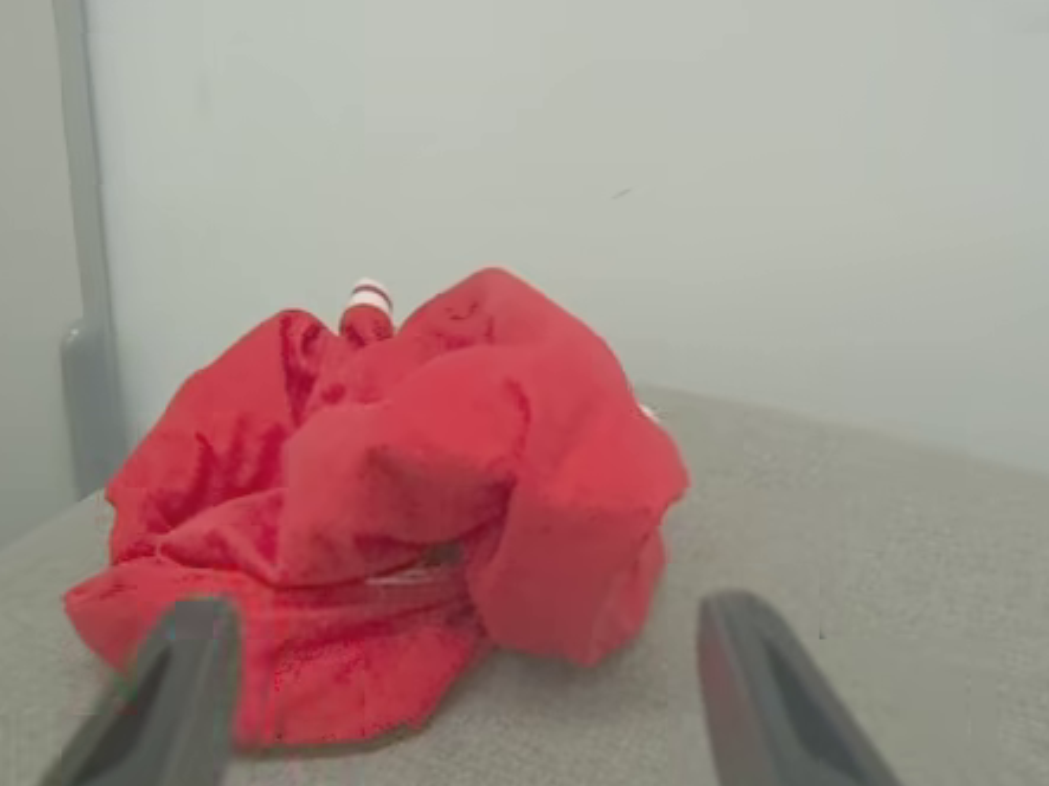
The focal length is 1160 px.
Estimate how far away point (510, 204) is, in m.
0.723
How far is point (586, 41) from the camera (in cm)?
65.9
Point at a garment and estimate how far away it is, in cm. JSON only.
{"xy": [384, 500], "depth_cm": 27.6}
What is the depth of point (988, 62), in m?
0.582
